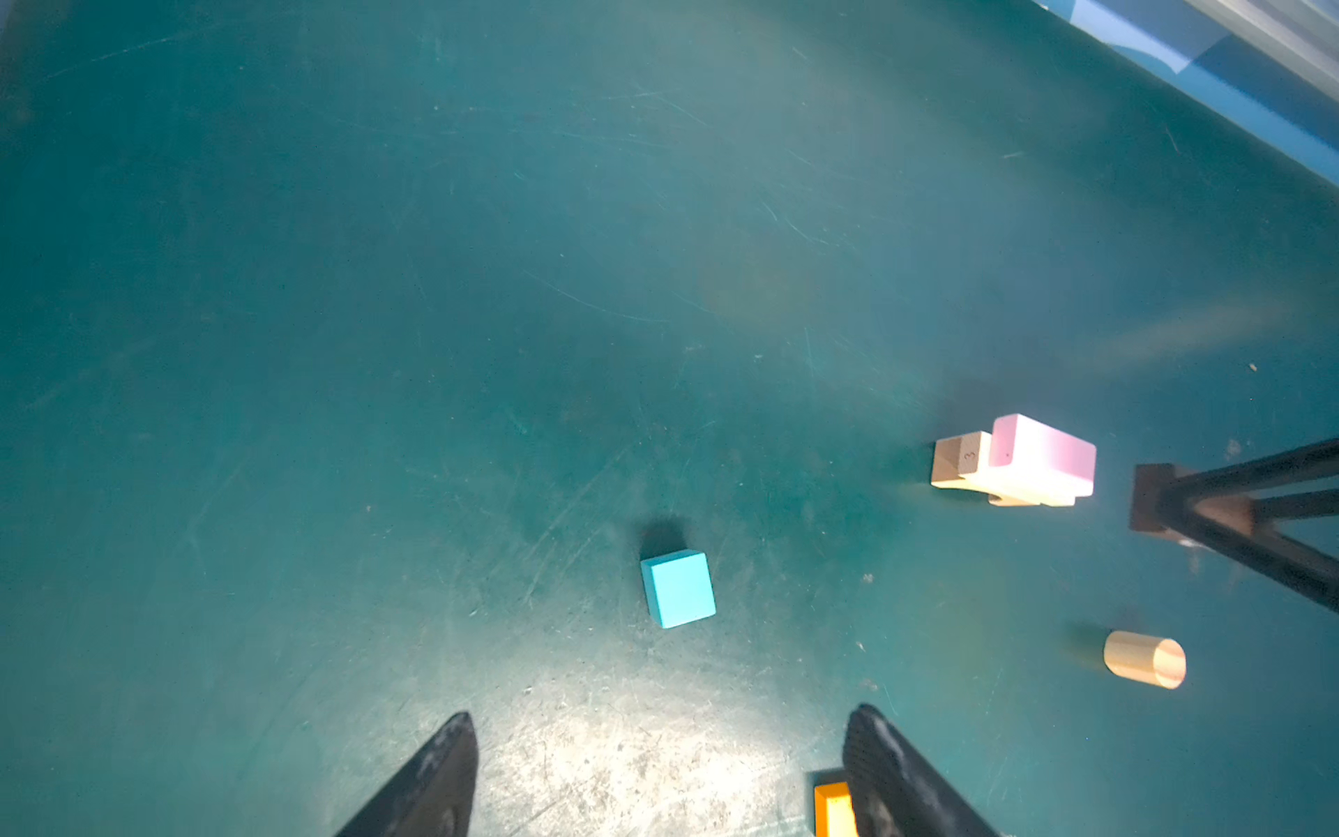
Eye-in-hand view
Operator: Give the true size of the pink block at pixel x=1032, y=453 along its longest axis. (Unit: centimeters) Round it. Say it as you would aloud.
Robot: seven centimetres
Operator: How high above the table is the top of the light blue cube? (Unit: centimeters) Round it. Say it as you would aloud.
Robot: three centimetres
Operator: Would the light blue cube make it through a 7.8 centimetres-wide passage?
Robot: yes
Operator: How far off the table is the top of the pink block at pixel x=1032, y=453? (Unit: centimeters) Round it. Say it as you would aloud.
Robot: six centimetres
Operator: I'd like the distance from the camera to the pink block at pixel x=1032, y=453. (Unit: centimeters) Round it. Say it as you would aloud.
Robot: twenty-six centimetres
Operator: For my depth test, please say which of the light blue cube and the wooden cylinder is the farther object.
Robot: the wooden cylinder
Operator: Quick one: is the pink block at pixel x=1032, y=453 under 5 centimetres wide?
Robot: yes
